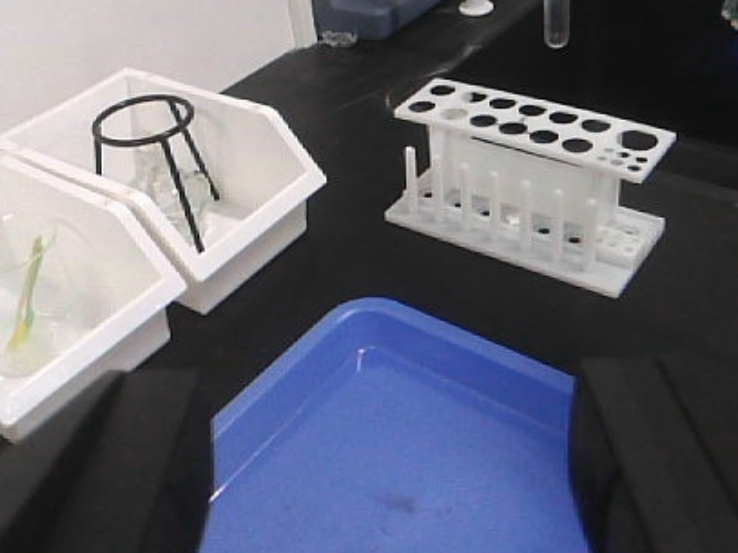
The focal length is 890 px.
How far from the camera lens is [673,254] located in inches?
27.99

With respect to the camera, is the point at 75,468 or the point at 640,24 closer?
the point at 75,468

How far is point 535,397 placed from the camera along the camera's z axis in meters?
0.587

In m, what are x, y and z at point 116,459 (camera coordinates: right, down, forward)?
(-0.028, 0.021, 0.104)

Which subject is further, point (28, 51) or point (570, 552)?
point (28, 51)

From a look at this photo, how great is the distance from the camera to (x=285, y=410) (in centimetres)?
61.3

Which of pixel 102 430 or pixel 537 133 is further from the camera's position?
pixel 537 133

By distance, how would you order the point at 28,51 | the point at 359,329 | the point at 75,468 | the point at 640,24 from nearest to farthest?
the point at 75,468
the point at 359,329
the point at 28,51
the point at 640,24

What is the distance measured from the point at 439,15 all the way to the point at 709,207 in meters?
0.500

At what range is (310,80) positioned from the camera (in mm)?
1012

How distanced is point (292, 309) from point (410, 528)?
8.75 inches

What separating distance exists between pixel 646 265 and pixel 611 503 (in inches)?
25.05

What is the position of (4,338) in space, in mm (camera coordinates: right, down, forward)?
(-271, 45, 683)

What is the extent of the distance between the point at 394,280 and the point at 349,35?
456 millimetres

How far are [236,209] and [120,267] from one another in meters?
0.175

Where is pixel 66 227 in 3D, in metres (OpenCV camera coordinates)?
(-0.228, -0.037, 0.681)

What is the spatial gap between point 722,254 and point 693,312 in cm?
7.5

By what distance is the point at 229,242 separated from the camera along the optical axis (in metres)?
0.681

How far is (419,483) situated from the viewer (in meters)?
0.568

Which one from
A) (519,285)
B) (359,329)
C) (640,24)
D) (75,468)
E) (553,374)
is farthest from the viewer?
(640,24)

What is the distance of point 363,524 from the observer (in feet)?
1.804

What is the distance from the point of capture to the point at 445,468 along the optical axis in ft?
1.881

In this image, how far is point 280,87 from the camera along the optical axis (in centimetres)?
100.8
